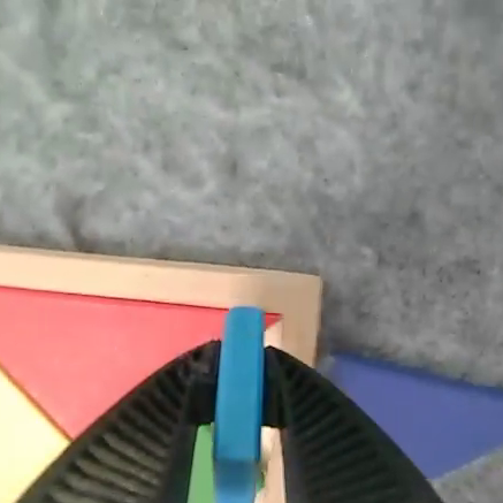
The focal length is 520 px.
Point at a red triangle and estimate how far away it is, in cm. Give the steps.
Location: (75, 351)
Endpoints: (61, 428), (75, 294)
Size in the image = sqrt((75 - 61)**2 + (428 - 294)**2) = 135 px
True size ~ 3.9 cm
Distance = focal length * true size / size in the image = 520 * 3.9 / 135 = 15.0 cm
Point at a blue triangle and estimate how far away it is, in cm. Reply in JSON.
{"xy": [446, 420], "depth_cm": 15.1}
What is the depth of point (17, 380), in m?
0.147
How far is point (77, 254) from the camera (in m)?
0.143
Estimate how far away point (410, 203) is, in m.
0.143
